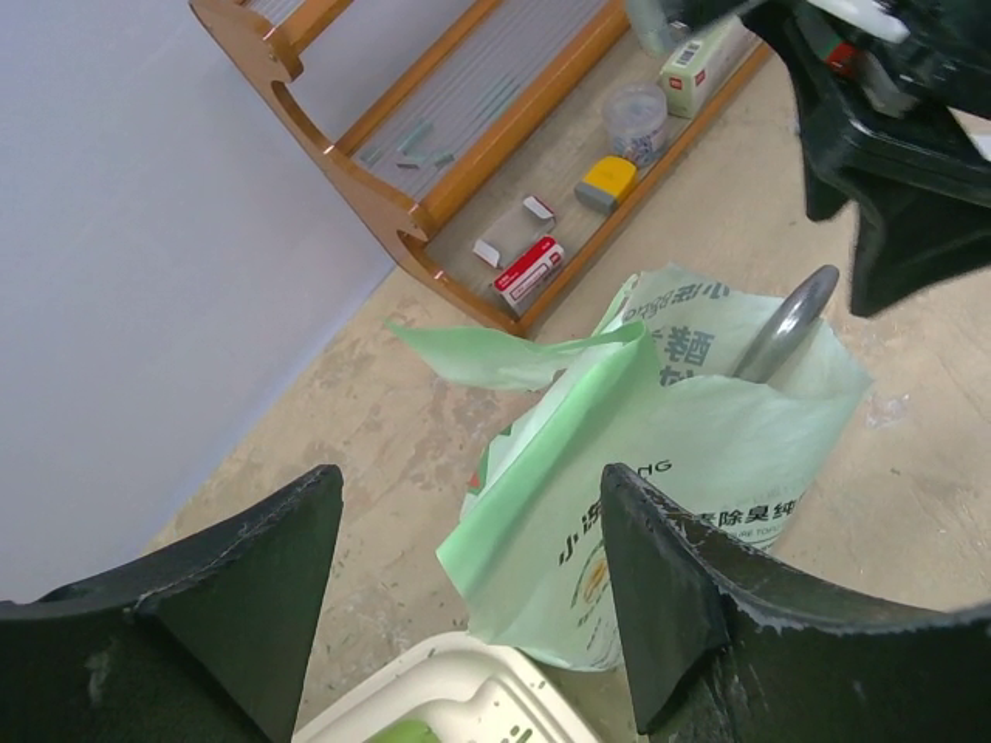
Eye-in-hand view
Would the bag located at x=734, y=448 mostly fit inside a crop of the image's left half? no
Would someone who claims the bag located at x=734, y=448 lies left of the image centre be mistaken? yes
